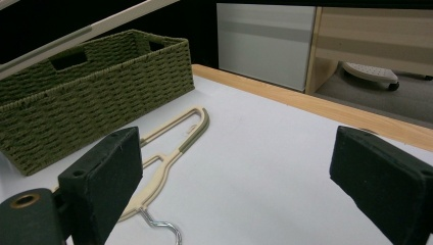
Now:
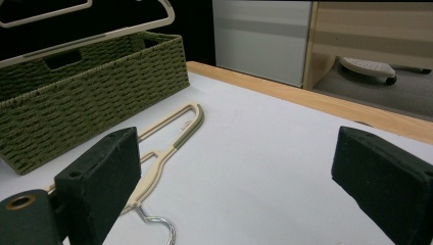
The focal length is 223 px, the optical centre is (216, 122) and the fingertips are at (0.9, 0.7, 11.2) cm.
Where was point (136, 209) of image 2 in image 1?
[142, 213]
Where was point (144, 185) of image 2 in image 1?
[150, 188]
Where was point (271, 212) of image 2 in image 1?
[274, 218]
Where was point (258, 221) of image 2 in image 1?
[262, 226]
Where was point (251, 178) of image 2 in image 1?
[256, 183]
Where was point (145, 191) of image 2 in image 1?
[151, 195]
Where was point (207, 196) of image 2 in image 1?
[213, 201]
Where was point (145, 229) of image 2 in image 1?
[151, 233]
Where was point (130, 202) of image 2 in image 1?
[135, 205]
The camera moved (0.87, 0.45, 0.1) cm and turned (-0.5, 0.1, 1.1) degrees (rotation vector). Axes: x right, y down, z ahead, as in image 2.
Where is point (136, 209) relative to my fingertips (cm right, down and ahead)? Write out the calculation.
In image 1: (142, 213)
Lens distortion: small
Without the rotation = (142, 213) rotated by (0.5, -0.1, -1.1) degrees = (144, 212)
Disparity in x = 144 - 136 = 8 px, too small to triangulate
Estimated depth: about 28.7 cm
Right of the camera = (x - centre x) * depth / focal length = (136 - 216) * 28.7 / 223 = -10.3 cm
Down from the camera = (y - centre y) * depth / focal length = (209 - 122) * 28.7 / 223 = 11.2 cm
From the fingertips = (right, down, depth) - fingertips = (-10.3, 11.2, 28.7) - (0.9, 0.7, 11.2) = (-11.2, 10.5, 17.5) cm
Is that point where the fingertips would close? no
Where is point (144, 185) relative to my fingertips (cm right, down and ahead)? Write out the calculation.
In image 1: (150, 188)
Lens distortion: small
Without the rotation = (150, 188) rotated by (0.5, -0.1, -1.1) degrees = (151, 187)
Disparity in x = 151 - 144 = 7 px, too small to triangulate
Estimated depth: about 31.1 cm
Right of the camera = (x - centre x) * depth / focal length = (144 - 216) * 31.1 / 223 = -10.0 cm
Down from the camera = (y - centre y) * depth / focal length = (185 - 122) * 31.1 / 223 = 8.8 cm
From the fingertips = (right, down, depth) - fingertips = (-10.0, 8.8, 31.1) - (0.9, 0.7, 11.2) = (-10.9, 8.1, 19.9) cm
Is that point where the fingertips would close? no
